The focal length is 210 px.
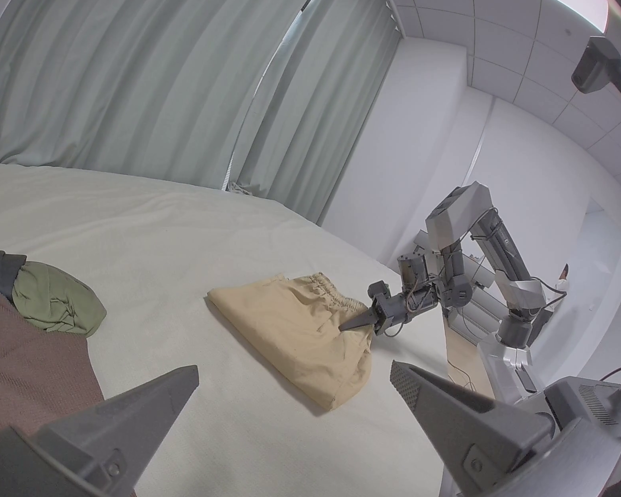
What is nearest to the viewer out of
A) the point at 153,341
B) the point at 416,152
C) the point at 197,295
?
the point at 153,341

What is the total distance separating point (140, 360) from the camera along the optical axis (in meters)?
0.167

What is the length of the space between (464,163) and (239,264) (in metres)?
2.974

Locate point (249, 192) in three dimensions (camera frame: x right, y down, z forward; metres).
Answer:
(-0.461, -0.434, 1.517)

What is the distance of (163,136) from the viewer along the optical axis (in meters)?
0.860

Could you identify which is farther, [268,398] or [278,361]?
[278,361]

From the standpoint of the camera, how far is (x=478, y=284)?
6.333 feet

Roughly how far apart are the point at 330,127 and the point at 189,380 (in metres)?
2.084

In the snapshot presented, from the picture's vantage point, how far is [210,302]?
0.313m

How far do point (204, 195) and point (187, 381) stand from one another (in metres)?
1.092

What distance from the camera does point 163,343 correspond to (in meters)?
0.204

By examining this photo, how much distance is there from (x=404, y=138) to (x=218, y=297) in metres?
2.365

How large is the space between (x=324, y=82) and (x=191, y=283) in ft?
5.990

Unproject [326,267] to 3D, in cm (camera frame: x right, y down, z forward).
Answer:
(5.5, 6.7, 72.2)

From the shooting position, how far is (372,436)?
0.676ft

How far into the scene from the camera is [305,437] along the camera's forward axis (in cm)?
17.9

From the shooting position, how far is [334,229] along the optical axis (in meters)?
2.353

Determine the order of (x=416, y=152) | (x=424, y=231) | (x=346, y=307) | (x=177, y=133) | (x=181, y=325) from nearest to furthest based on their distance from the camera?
(x=181, y=325), (x=346, y=307), (x=177, y=133), (x=416, y=152), (x=424, y=231)

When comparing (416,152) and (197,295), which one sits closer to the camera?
(197,295)

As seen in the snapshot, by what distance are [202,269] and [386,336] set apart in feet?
1.489

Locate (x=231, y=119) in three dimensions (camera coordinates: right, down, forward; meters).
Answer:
(-0.464, -0.808, 1.104)

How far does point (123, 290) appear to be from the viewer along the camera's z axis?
0.233 metres

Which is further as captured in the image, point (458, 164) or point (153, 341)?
point (458, 164)
